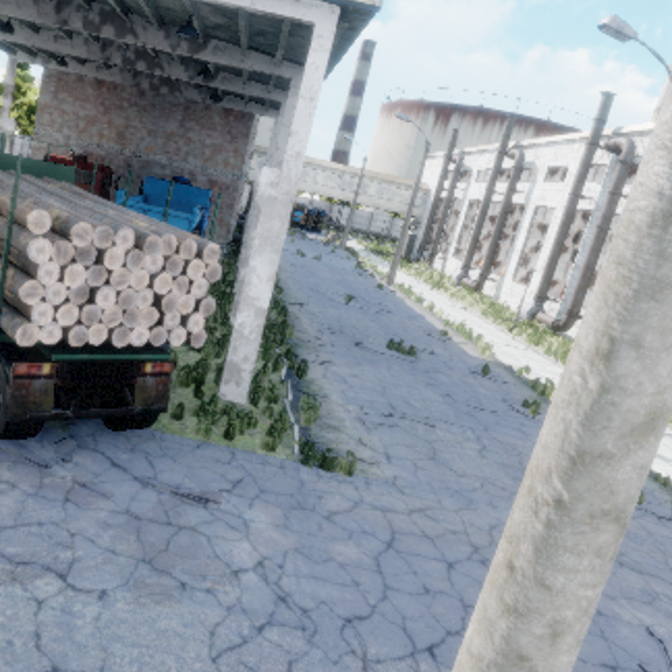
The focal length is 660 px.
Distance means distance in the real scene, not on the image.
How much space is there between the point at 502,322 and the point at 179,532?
3147cm

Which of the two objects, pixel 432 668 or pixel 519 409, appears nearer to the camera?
pixel 432 668

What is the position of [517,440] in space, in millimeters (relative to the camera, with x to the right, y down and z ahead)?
(4133, 2503, 16959)

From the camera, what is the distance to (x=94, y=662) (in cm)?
587

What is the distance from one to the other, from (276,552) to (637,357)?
22.7 ft

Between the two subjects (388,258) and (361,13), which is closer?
(361,13)

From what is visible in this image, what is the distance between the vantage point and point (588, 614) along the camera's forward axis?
2.90 meters

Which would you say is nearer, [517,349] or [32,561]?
[32,561]

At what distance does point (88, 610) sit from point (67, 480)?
275 centimetres

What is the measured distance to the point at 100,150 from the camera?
31.6m

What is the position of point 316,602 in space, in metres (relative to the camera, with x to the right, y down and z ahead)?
(-0.30, 3.15, 7.94)

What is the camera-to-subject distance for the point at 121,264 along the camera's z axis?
888 centimetres

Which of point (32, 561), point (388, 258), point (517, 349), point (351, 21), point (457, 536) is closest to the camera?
point (32, 561)

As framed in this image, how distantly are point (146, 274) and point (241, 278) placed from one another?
1107cm

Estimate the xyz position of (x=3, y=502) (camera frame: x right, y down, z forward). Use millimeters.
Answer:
(-4233, 2125, 7800)

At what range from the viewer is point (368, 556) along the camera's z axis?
30.7ft

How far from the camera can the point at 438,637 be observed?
806 cm

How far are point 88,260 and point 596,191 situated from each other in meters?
36.2

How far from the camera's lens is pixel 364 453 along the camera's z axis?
13.1 meters

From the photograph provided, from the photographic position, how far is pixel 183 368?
14.3 m

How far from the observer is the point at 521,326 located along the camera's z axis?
122 feet

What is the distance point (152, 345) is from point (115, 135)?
2485 cm

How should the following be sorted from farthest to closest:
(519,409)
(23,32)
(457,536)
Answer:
(23,32), (519,409), (457,536)
